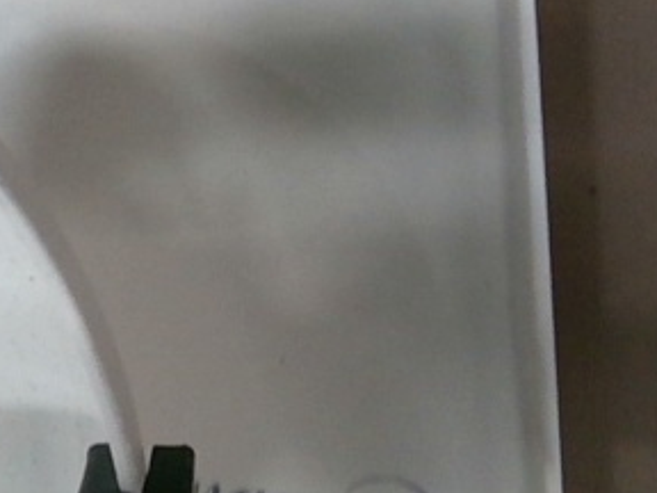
The image puts point (361, 26) at a depth of 20.2 cm.
Between point (493, 60) and point (418, 480), the greater distance from the camera belongs to point (418, 480).
The image puts point (605, 491) at a depth of 21.0 cm.
The image puts point (359, 101) at a depth of 20.7 cm.
Seen from the camera, point (471, 423) lies at a depth of 21.6 cm.
